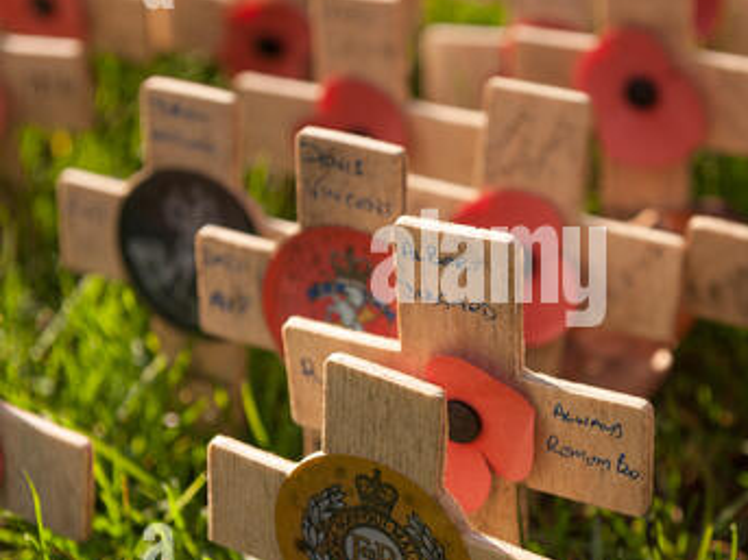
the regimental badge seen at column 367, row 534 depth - 35 cm.
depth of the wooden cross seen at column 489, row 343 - 35 cm.
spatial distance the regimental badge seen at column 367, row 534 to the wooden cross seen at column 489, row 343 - 4 cm.
